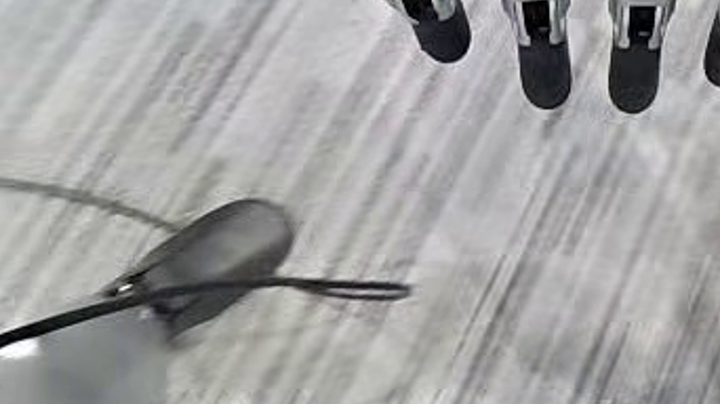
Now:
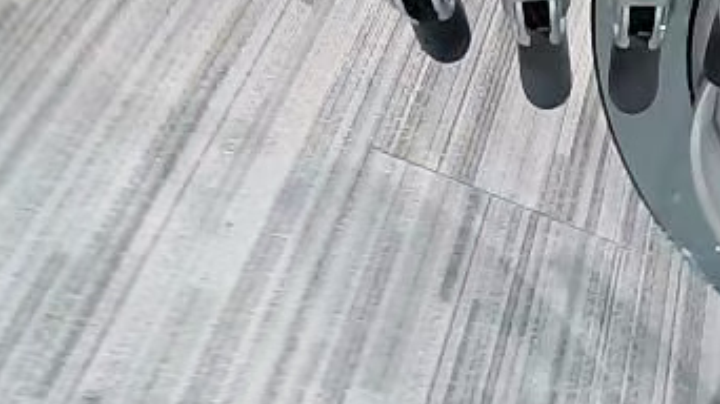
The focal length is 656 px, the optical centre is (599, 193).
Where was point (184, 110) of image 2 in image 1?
out of view
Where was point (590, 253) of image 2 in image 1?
[700, 120]
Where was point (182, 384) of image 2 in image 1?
[296, 168]
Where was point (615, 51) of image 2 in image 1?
on the gripper
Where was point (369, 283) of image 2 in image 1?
[476, 107]
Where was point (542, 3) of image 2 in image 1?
on the gripper
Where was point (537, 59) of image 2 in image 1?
on the gripper
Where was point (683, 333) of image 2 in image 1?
out of view
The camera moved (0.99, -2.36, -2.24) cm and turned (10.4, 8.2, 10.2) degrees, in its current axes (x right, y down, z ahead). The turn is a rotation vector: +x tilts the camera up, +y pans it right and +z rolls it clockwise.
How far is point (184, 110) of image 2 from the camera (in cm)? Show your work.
In image 1: out of view, so can't triangulate
Estimated depth ≈ 55.3 cm
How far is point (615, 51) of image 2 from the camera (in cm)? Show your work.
In image 1: it moves with the camera, so can't triangulate
Estimated depth ≈ 15.1 cm
